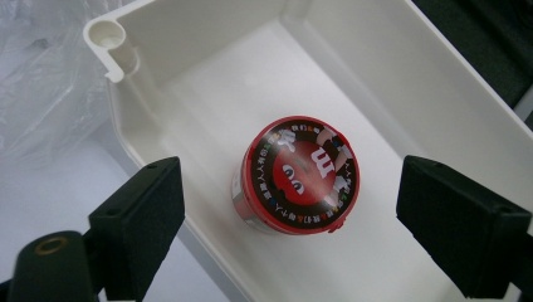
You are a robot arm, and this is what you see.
Prompt: Am I right that the tub is wider than 5 cm? Yes or no?
Response: yes

Prompt: For the white tray and the red lid, which is farther from the camera?
Response: white tray

